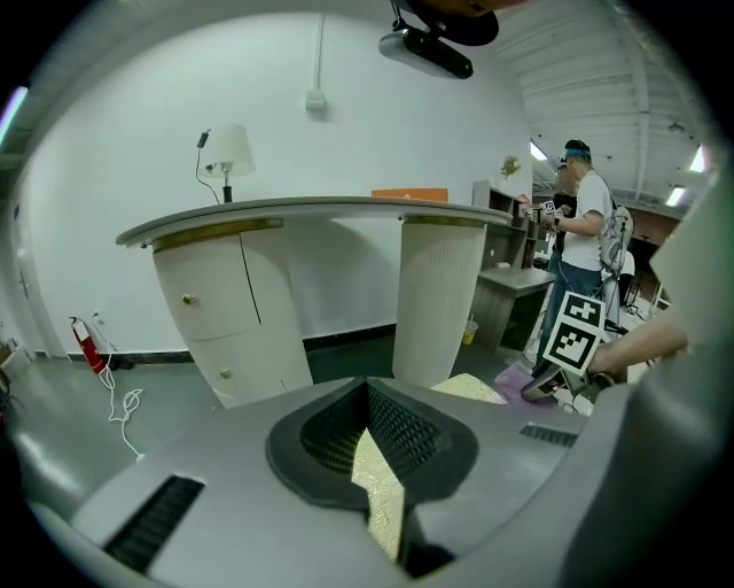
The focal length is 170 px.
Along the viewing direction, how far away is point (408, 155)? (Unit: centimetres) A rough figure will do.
77

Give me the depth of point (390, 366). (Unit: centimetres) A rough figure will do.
90

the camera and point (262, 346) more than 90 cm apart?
Nope

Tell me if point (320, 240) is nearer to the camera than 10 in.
Nope

